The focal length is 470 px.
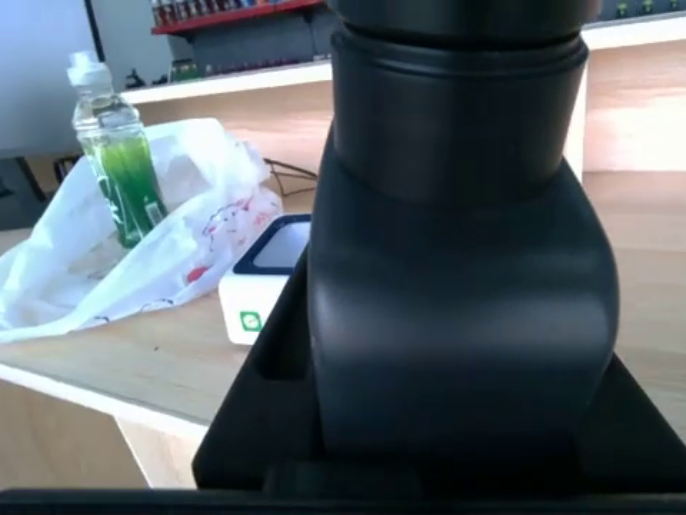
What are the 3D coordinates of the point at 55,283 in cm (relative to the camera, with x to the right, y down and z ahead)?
(-30.9, 2.9, 53.1)

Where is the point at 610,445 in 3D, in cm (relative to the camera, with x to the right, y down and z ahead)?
(4.0, 2.8, 6.7)

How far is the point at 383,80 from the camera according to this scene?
5.8 centimetres

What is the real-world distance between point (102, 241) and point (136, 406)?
33.4 cm

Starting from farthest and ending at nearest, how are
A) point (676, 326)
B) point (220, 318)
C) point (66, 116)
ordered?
1. point (66, 116)
2. point (220, 318)
3. point (676, 326)

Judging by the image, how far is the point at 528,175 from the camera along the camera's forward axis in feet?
0.201

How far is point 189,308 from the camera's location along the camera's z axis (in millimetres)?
447

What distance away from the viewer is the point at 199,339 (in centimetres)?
39.6

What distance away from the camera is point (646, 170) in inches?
20.23

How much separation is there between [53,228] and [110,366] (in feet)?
0.801

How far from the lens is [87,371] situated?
38.4 centimetres

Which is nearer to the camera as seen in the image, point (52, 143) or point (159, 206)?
point (159, 206)

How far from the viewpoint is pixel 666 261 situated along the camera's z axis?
371 mm

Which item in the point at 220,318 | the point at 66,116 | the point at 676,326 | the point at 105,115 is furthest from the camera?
the point at 66,116

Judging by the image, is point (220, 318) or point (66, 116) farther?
point (66, 116)

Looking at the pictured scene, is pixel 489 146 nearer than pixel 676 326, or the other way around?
pixel 489 146

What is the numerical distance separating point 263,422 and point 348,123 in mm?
47

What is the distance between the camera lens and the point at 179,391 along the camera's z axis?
13.35 inches

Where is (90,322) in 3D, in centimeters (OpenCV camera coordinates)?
(-22.1, 5.7, 43.0)

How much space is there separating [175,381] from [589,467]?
0.331 m

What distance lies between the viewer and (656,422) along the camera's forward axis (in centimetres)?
7.0

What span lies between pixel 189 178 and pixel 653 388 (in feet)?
1.832
